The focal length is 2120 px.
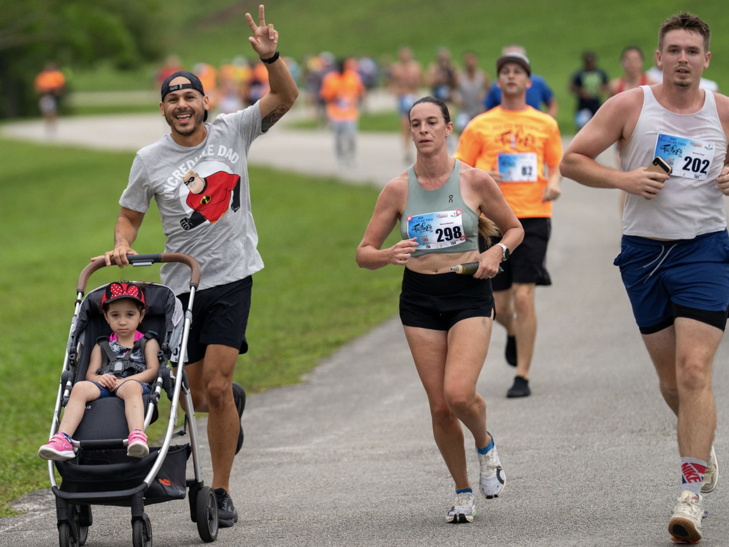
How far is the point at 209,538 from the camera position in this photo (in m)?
10.6

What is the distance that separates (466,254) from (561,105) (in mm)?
62092

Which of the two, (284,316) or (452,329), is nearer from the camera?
(452,329)

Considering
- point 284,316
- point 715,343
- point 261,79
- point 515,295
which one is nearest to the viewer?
point 715,343

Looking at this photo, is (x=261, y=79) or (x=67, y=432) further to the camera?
(x=261, y=79)

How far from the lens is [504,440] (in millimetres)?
13897

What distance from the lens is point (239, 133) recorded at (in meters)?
11.9

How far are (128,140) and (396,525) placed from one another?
2348 inches

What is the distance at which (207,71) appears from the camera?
240 feet

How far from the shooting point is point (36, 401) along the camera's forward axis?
61.9 feet

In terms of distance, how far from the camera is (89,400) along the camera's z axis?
34.2 ft

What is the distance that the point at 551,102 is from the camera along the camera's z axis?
2100 cm

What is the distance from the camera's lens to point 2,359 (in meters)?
23.0

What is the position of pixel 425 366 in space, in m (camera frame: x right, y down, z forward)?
(0.32, 0.48, 10.93)

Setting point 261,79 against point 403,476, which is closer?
point 403,476

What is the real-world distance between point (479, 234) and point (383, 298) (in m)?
14.2

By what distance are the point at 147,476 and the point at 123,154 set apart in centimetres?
5262

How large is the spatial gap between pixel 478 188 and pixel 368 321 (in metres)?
12.5

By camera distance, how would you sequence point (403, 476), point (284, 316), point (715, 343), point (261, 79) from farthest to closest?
point (261, 79) > point (284, 316) > point (403, 476) > point (715, 343)

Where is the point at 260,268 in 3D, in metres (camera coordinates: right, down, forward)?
(-0.58, -0.03, 11.84)

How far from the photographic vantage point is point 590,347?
19.2 metres

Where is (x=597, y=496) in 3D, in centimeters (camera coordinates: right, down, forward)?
(123, 118, 1120)

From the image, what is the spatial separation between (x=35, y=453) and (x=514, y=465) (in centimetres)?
405
